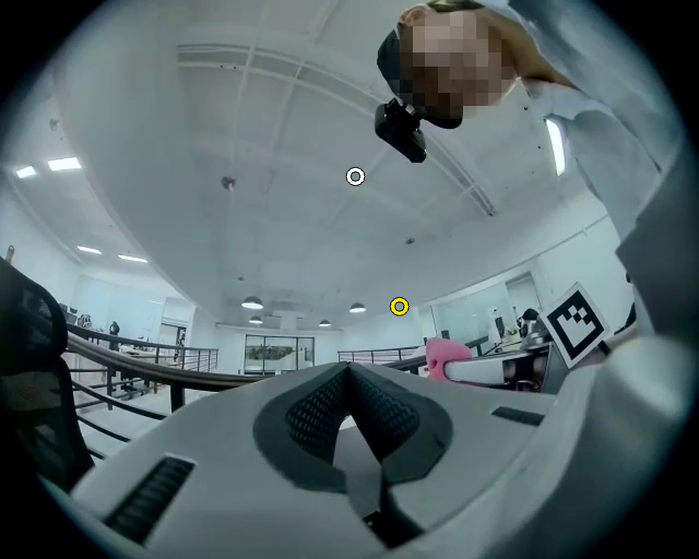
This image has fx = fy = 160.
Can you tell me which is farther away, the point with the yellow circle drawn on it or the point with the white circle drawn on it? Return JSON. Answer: {"answer": "point with the yellow circle drawn on it"}
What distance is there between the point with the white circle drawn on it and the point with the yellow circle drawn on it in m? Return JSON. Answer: {"answer_m": 3.59}
